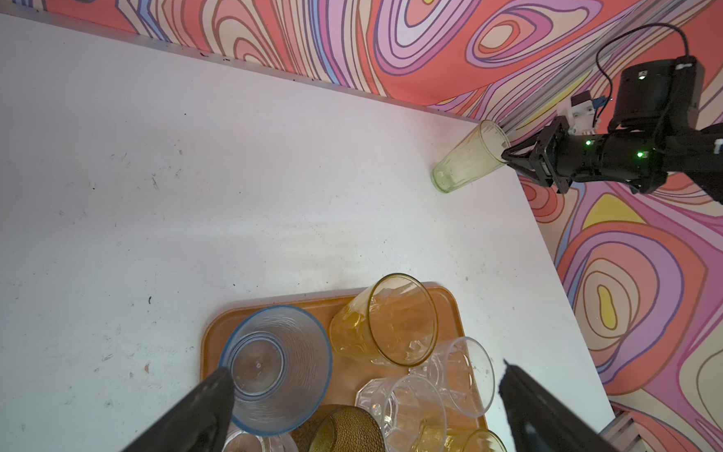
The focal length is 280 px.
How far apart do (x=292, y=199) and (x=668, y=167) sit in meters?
0.465

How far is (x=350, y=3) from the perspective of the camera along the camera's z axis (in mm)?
457

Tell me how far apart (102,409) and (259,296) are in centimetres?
16.3

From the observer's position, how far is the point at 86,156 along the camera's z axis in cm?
32.6

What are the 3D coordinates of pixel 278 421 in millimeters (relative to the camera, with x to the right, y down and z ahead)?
(-64, 141, 213)

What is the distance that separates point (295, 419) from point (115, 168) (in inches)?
13.31

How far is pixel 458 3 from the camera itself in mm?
495

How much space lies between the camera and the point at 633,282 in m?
0.589

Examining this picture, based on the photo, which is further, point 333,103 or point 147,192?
point 333,103

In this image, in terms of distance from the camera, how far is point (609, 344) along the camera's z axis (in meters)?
0.627

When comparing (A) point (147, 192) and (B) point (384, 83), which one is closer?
(A) point (147, 192)

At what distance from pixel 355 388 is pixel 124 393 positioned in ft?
0.793

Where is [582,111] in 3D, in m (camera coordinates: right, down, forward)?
(0.344, -0.166, 0.421)

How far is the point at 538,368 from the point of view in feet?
1.717

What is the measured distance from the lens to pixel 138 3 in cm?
39.5

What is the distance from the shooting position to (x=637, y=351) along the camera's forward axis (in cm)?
58.5

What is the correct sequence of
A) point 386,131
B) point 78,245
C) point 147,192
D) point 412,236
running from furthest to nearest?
point 386,131 > point 412,236 > point 147,192 > point 78,245

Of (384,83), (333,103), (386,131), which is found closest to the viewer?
(333,103)

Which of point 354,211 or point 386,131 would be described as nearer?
point 354,211

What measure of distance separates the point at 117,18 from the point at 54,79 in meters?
0.133

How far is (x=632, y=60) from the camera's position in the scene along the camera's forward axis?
591mm

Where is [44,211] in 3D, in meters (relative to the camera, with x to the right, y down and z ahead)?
(-0.327, -0.013, 0.293)

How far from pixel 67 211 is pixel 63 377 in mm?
155
